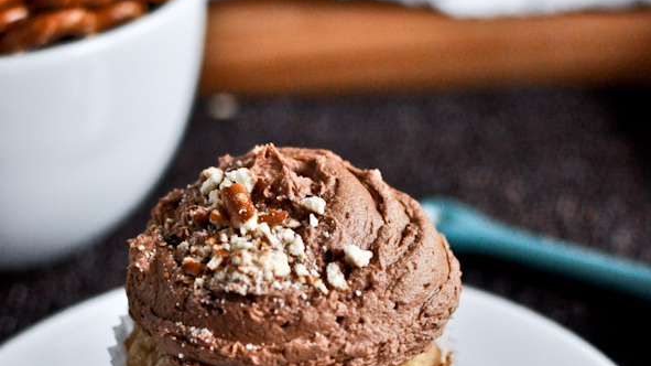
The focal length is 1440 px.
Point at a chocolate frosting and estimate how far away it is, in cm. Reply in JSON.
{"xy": [292, 271], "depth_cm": 28.6}
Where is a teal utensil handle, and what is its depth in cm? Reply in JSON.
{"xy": [560, 256], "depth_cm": 39.0}
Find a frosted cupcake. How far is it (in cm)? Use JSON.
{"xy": [288, 344], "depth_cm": 28.3}
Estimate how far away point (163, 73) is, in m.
0.38
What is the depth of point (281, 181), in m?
0.29
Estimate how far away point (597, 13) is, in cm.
51.3
